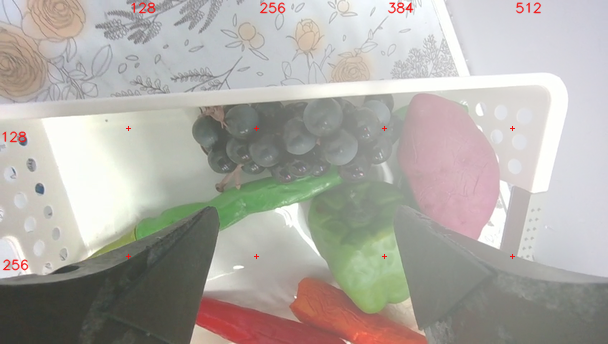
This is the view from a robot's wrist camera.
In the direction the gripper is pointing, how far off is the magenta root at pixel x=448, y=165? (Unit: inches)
1.2 in

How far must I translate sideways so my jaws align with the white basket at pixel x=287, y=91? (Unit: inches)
0.3 in to the left

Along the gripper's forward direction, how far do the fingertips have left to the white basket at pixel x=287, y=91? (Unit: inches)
1.1 in

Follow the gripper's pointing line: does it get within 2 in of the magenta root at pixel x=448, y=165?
no

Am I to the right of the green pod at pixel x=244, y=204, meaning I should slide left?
yes

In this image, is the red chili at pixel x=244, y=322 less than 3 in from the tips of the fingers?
no

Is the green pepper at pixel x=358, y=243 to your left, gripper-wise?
no

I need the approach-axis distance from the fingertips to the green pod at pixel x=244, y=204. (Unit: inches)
1.4 in

